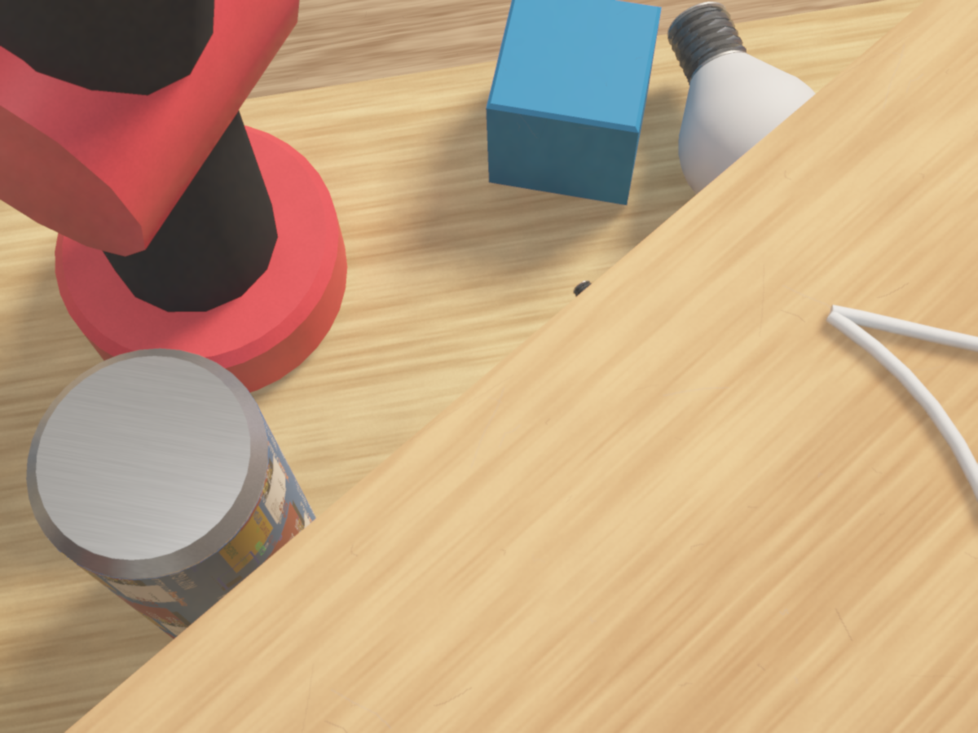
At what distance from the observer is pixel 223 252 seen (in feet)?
1.433

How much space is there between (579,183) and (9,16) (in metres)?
0.251

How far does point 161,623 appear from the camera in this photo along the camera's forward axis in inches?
16.07

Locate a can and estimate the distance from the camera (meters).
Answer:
(163, 482), 0.351 meters

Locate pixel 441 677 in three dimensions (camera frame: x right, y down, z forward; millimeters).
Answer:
(-9, 61, 256)

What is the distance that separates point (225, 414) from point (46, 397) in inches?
6.48

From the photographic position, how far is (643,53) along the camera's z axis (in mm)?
479

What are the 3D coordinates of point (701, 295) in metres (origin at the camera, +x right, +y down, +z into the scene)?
(0.046, -0.016, 0.286)

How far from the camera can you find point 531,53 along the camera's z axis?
48.0cm

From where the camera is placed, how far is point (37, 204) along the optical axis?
1.242ft

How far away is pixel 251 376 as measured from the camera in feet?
1.558

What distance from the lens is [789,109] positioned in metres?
0.468

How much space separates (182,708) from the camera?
25.4 cm

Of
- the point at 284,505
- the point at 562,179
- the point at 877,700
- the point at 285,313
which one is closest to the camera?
the point at 877,700

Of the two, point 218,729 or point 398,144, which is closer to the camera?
point 218,729

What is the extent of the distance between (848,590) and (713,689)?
0.034m

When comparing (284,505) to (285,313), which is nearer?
(284,505)

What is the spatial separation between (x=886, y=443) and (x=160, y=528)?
0.187 m
